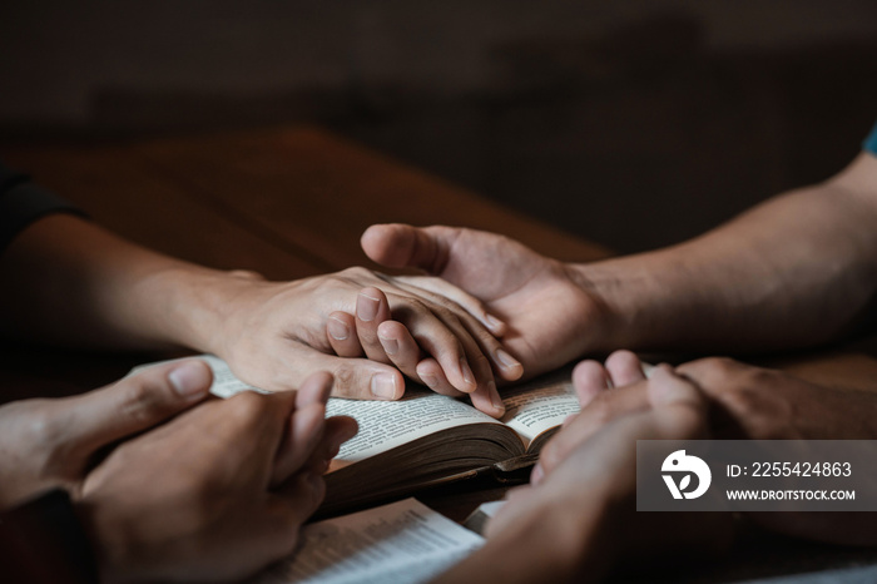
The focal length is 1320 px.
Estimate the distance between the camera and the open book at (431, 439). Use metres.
0.677 m or so.
